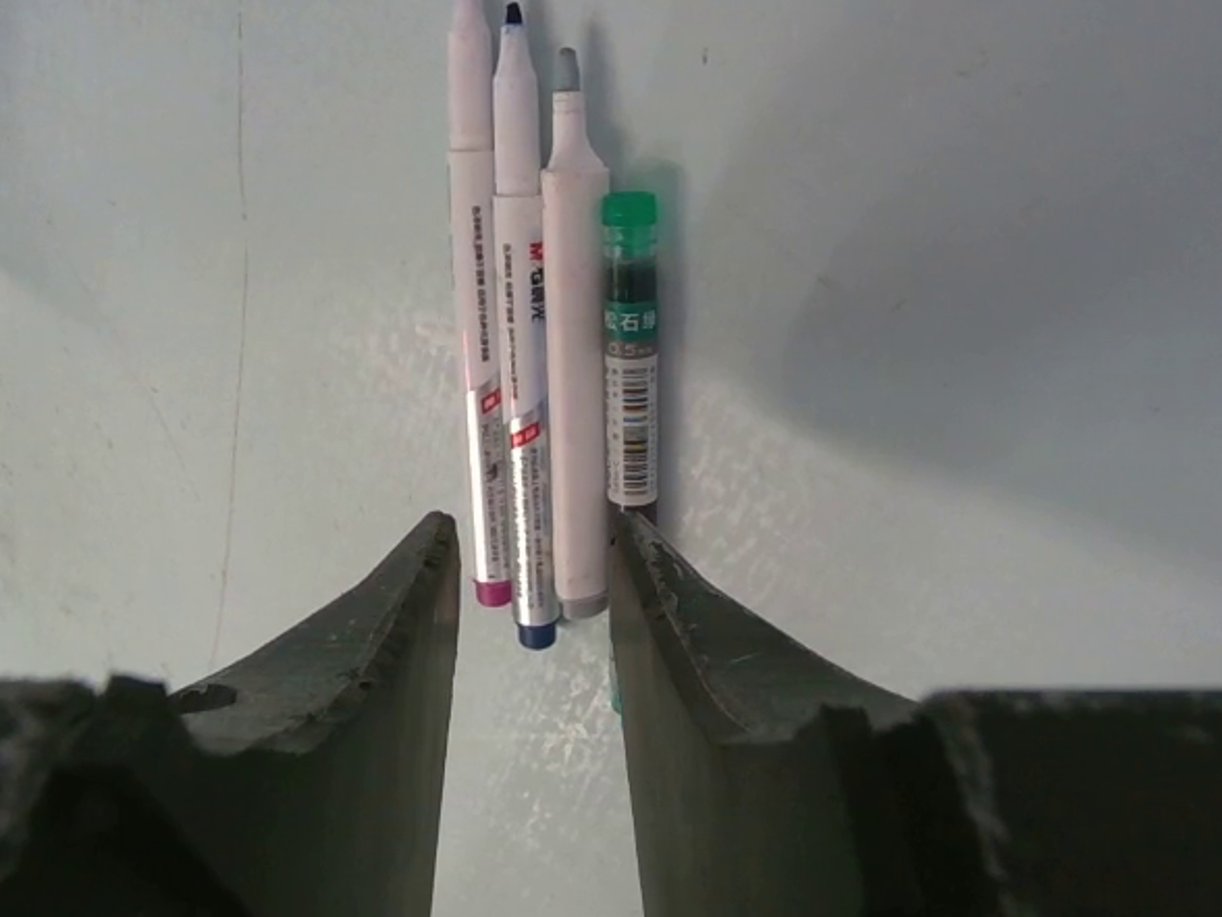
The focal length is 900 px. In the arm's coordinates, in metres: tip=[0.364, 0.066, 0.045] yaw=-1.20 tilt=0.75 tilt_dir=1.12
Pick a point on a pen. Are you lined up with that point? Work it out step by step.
Pen: at (518, 82)
Spot straight below the gripper: (616, 470)
Offset right in the picture ≈ -0.021 m
Offset up in the picture ≈ 0.070 m
Picture right, in the arm's axes = (cos(yaw), sin(yaw)) = (cos(-1.20), sin(-1.20)) = (0.362, -0.932)
Picture up, in the arm's axes = (-sin(yaw), cos(yaw)) = (0.932, 0.362)
Move = offset right · picture right + offset up · picture up = -0.021 · (0.362, -0.932) + 0.070 · (0.932, 0.362) = (0.058, 0.045) m
Goal = tip + move = (0.364, 0.066) + (0.058, 0.045) = (0.422, 0.111) m
Distance to move = √(0.058² + 0.045²) = 0.073 m
Lined up (within 0.02 m)? 0.073 ≥ 0.02, so no
